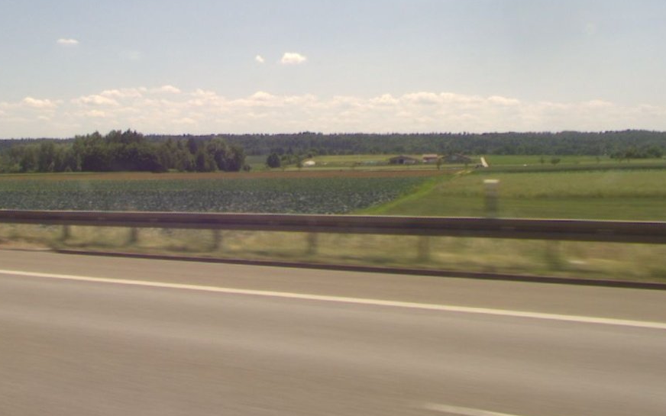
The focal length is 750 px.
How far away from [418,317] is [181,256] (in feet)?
21.1

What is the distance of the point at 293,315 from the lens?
852cm

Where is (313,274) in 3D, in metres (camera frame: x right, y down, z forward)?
(-0.35, 1.02, 12.12)

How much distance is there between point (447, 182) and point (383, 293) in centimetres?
6667

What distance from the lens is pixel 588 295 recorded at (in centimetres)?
1041

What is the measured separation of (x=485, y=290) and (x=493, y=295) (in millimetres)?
449

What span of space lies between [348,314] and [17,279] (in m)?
5.46

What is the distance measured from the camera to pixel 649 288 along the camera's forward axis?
10965 millimetres

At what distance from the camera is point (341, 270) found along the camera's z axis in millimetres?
12552

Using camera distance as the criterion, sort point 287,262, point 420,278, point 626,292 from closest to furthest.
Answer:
point 626,292 → point 420,278 → point 287,262

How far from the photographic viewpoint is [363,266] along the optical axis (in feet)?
41.1

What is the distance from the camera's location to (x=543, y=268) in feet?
39.0

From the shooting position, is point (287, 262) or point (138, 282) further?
point (287, 262)

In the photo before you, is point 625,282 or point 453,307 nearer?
point 453,307

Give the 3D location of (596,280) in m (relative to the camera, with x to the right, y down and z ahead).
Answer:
(3.54, 0.95, 11.21)

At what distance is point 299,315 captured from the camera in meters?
8.41

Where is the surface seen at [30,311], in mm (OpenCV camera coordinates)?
(-3482, 1162, 8258)

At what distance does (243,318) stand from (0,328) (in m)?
2.60

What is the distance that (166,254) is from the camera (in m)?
13.9

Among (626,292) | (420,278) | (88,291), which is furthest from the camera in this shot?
(420,278)

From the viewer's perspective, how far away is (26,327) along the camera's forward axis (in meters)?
7.39

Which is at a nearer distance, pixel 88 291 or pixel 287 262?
pixel 88 291

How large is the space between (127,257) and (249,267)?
2.82 metres
